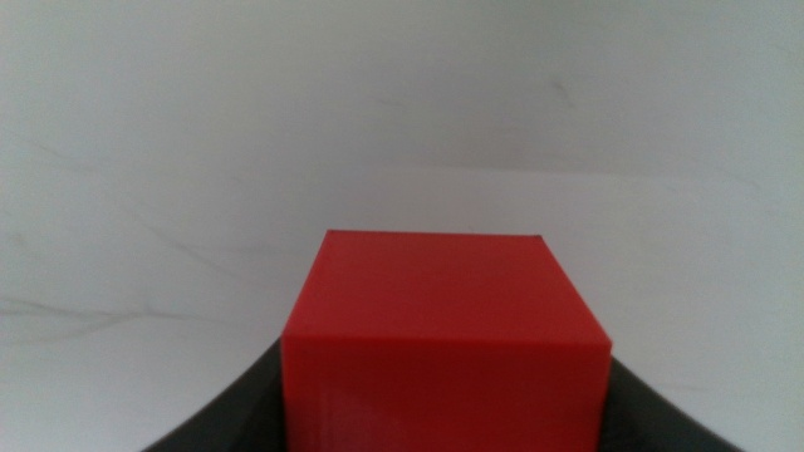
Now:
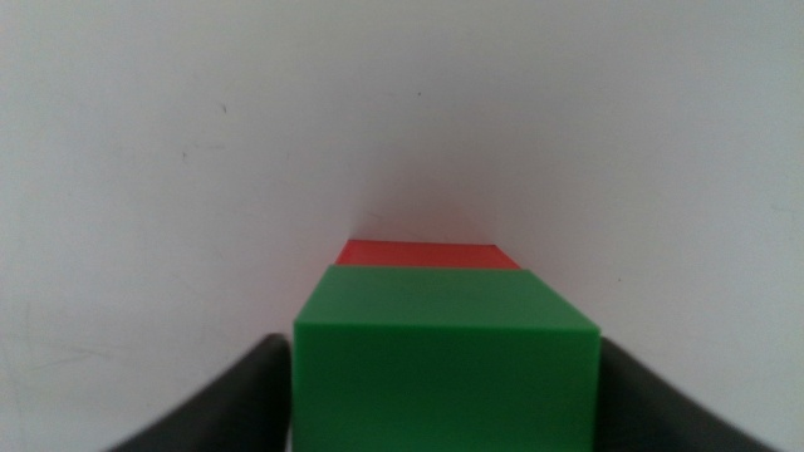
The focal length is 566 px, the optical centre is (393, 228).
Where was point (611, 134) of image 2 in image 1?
[198, 35]
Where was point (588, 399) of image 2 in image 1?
on the gripper
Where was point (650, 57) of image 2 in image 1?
out of view
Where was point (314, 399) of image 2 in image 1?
moved
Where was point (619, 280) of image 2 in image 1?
[226, 179]
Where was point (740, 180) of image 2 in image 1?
[331, 77]
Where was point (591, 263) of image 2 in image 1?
[196, 163]
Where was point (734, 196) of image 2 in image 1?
[326, 94]
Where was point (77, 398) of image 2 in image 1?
out of view
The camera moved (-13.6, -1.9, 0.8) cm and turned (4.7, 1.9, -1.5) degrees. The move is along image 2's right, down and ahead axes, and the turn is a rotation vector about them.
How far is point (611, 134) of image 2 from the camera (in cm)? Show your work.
Same point in image 1: (198, 35)
Lens distortion: small
Corrected for the turn = (198, 35) rotated by (-4.7, -1.9, 1.5) degrees = (186, 78)
Shift in x = 186 - 611 = -425 px
Pixels from centre = 186 - 393 = -207 px
Depth = (focal length * move right - pixels from centre * move ahead) / shift = (566 * (-13.6) - (-207) * 0.8) / (-425) = (-7697.6 - (-165.6)) / (-425) = -7532 / (-425) = 17.7 cm
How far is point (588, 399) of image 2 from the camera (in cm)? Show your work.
Same point in image 1: it moves with the camera, so can't triangulate
Estimated depth ≈ 8.8 cm
